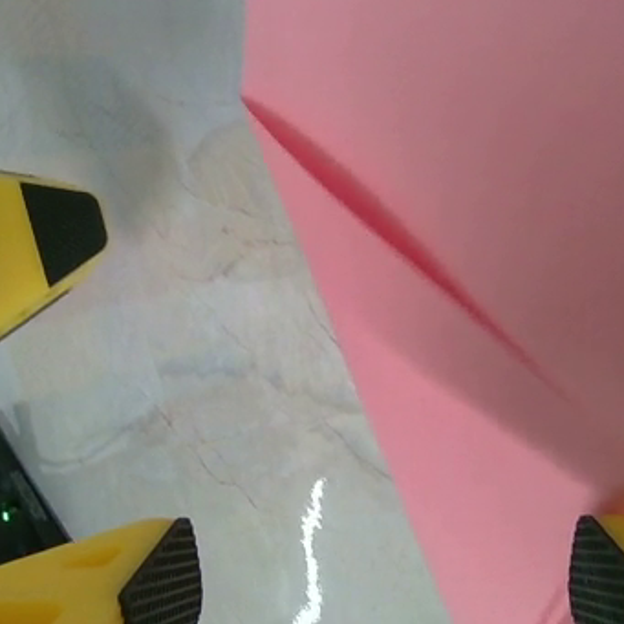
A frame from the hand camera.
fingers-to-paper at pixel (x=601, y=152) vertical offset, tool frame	Up 4.4cm
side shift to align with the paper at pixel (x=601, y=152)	Right 3.1cm
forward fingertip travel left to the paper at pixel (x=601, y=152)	3.2cm
